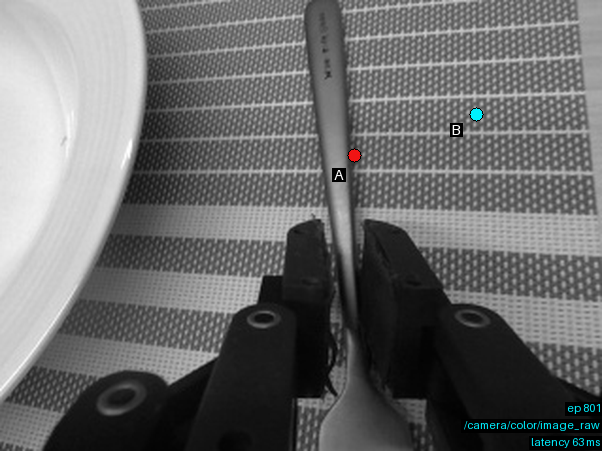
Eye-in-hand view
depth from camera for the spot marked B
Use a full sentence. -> As far as I can tell, the spot marked B is 4.8 inches from the camera.
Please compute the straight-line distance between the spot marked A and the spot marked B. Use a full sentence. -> A string stretched from the spot marked A to the spot marked B would measure 1.5 inches.
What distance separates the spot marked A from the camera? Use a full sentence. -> The camera depth at the spot marked A is 5.1 inches.
